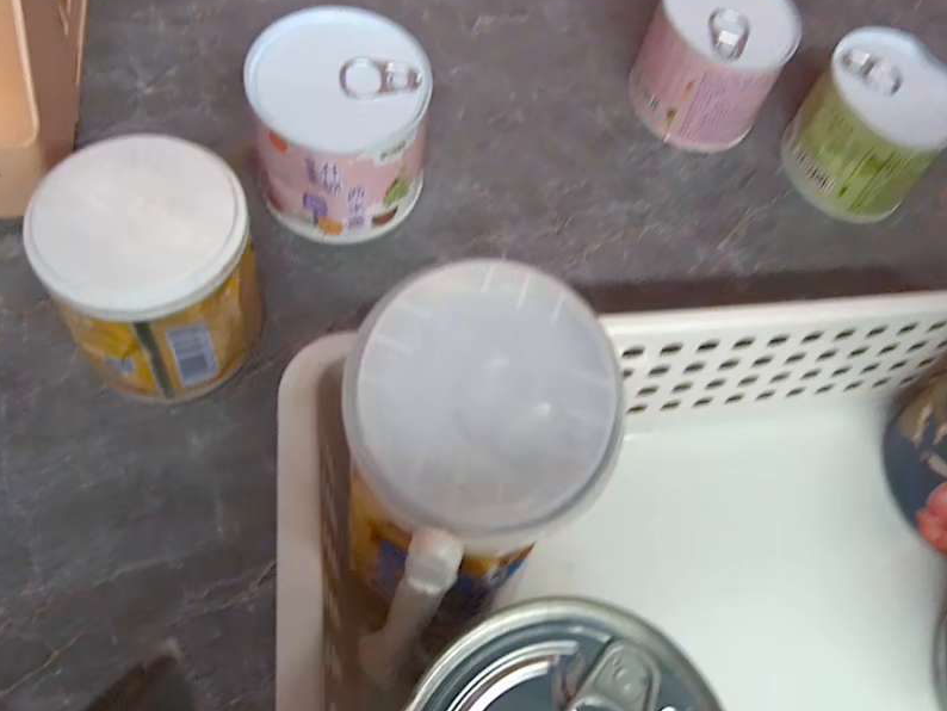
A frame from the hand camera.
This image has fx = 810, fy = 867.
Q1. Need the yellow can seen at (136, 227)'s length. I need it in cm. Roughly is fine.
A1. 9

